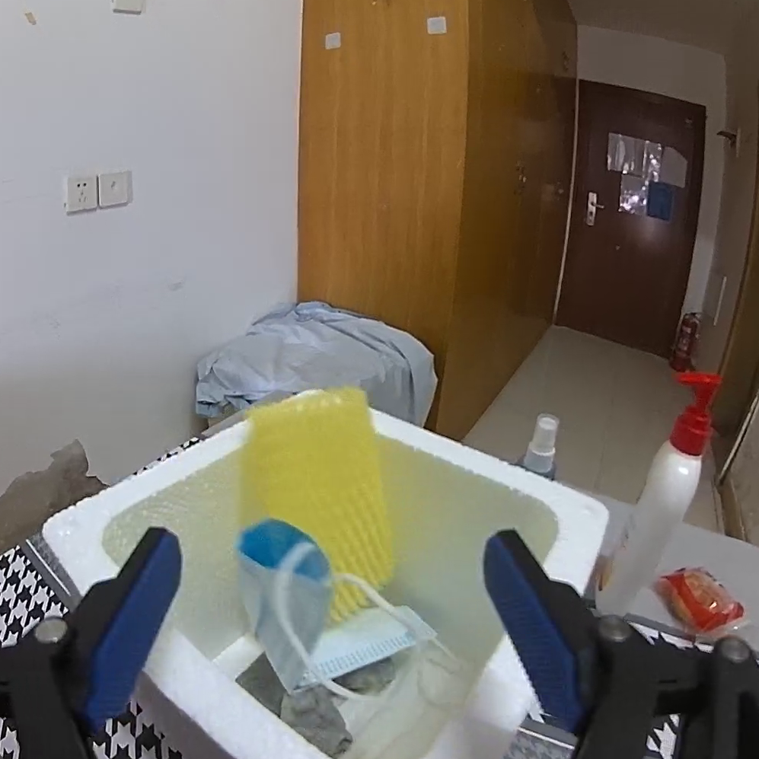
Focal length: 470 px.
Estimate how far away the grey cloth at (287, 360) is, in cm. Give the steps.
Real size ≈ 68.8 cm
Endpoints: (204, 357), (433, 366)
Apparent size = √((433 − 204)² + (366 − 357)²) = 229 px
Distance from the camera = focal length × real size ÷ apparent size = 470 × 68.8 ÷ 229 = 141.2 cm
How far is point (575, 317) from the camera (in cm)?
336.1
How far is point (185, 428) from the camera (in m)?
1.417
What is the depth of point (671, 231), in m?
2.614
